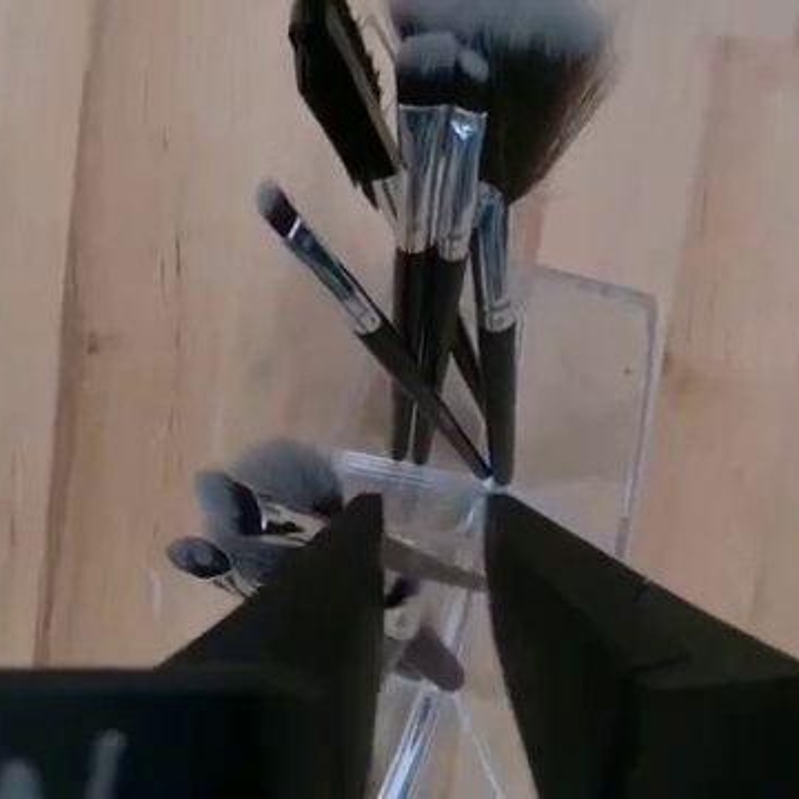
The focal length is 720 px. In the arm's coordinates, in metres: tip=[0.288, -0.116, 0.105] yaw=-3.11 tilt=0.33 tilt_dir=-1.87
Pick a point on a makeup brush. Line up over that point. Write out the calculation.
Makeup brush: at (462, 85)
Spot straight below the gripper: (367, 456)
Gap right in the image ~ -0.002 m
Gap up in the image ~ 0.058 m
Image right, in the arm's axes = (cos(yaw), sin(yaw)) = (cos(-3.11), sin(-3.11)) = (-1.000, -0.032)
Image up, in the arm's axes = (-sin(yaw), cos(yaw)) = (0.032, -1.000)
Move = gap right * image right + gap up * image up = -0.002 * (-1.000, -0.032) + 0.058 * (0.032, -1.000) = (0.004, -0.058) m
Target = tip + move = (0.288, -0.116) + (0.004, -0.058) = (0.292, -0.174) m
Distance to move = sqrt(0.004**2 + (-0.058)**2) = 0.058 m
Lined up already (within 0.02 m)? 0.058 >= 0.02, so no
